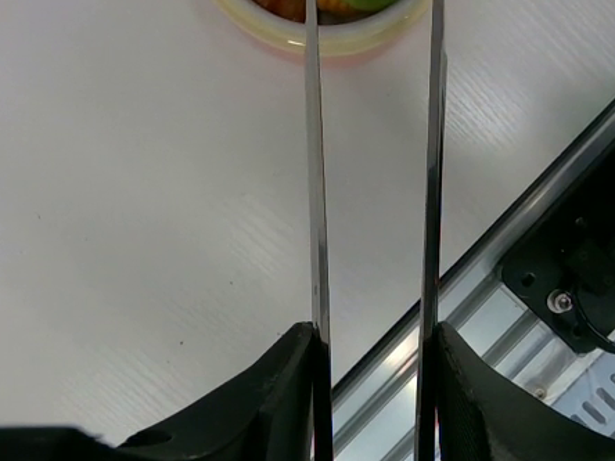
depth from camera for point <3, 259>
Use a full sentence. The range from the camera to point <3, 259> is 0.290 m.
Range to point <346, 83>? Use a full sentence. Relative to the camera, point <346, 83> sits at a depth of 0.273 m.
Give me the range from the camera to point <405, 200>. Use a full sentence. The distance from the camera to point <405, 200> is 0.277 m.
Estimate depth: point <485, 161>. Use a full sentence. Looking through the camera, point <485, 161> is about 0.273 m away.
